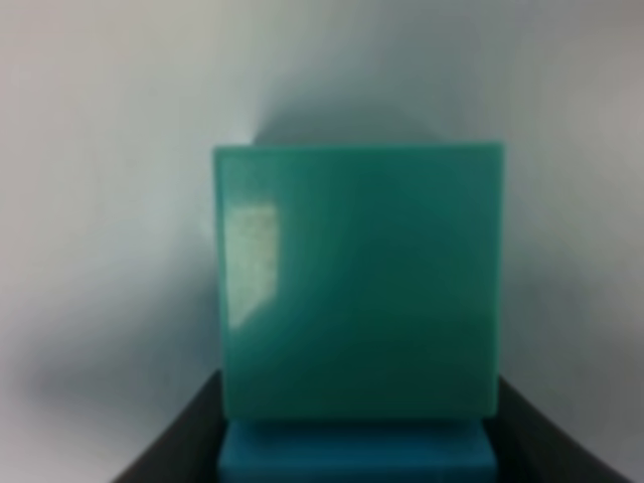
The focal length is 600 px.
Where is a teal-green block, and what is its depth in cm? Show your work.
Location: (357, 281)
Opposite edges: (358, 147), (358, 418)
Apparent size = 418 − 147 = 271 px
True size ≈ 4.1 cm
Distance = focal length × true size ÷ apparent size = 600 × 4.1 ÷ 271 = 9.1 cm
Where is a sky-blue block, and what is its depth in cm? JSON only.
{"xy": [357, 453], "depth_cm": 9.4}
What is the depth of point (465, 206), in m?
0.088
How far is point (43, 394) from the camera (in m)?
0.137
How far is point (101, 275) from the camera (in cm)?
13.2
